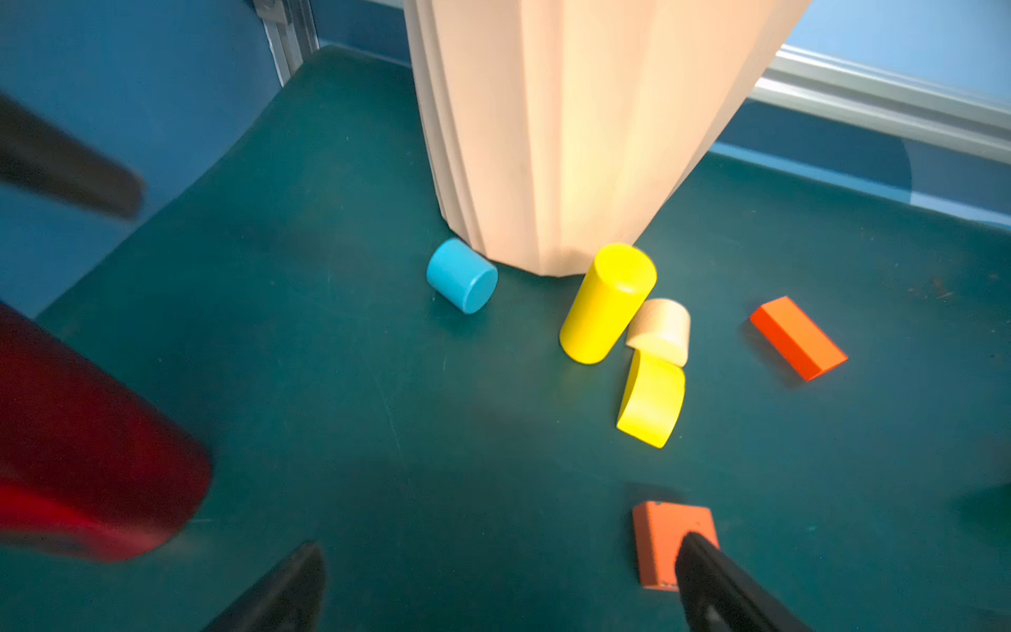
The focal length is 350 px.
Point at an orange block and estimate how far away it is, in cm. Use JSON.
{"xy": [812, 354], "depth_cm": 20.9}
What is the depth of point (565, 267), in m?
0.212
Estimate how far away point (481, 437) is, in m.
0.166
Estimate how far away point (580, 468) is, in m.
0.166
